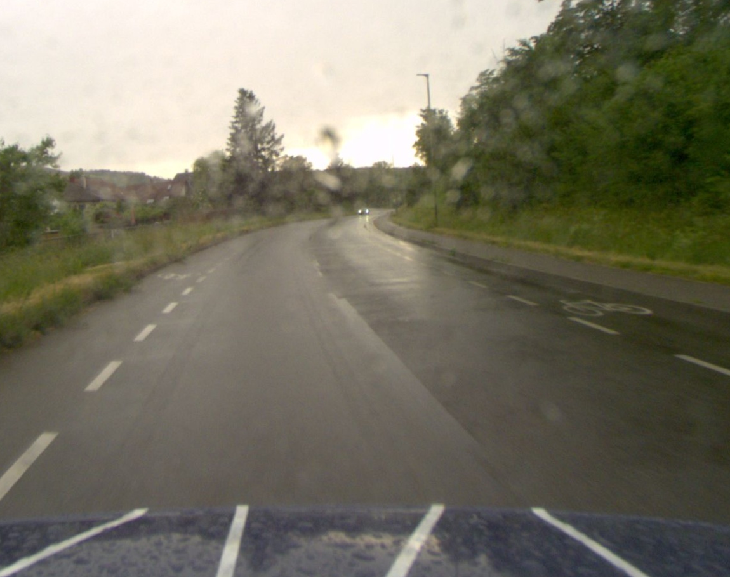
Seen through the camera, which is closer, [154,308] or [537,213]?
[154,308]

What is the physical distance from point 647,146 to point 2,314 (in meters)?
15.0

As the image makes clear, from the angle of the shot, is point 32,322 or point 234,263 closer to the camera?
point 32,322

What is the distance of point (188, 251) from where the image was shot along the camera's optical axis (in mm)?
19291

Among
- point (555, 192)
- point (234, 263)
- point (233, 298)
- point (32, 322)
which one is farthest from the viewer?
point (555, 192)

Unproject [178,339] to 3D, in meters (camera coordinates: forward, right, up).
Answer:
(7.44, -2.52, -0.69)

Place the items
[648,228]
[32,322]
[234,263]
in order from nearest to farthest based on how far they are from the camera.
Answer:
[32,322], [648,228], [234,263]

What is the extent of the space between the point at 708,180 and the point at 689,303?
7260 millimetres

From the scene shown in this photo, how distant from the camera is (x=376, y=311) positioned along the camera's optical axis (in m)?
9.46

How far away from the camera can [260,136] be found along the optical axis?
67.0 metres

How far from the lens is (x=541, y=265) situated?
48.9 feet

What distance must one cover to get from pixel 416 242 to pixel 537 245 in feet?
21.3

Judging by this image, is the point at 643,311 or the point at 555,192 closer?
the point at 643,311

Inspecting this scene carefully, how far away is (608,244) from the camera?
15982mm

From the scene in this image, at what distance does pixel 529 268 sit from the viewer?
45.7 feet

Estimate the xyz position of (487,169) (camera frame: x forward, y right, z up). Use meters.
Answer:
(26.42, 4.98, 5.24)

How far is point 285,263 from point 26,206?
25.1 ft

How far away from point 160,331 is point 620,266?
9530 mm

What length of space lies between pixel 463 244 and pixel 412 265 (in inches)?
234

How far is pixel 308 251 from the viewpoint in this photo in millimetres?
21621

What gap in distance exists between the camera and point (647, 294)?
10.1m

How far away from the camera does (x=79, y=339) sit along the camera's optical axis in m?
7.39

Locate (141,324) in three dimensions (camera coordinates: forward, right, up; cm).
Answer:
(842, -345, -57)
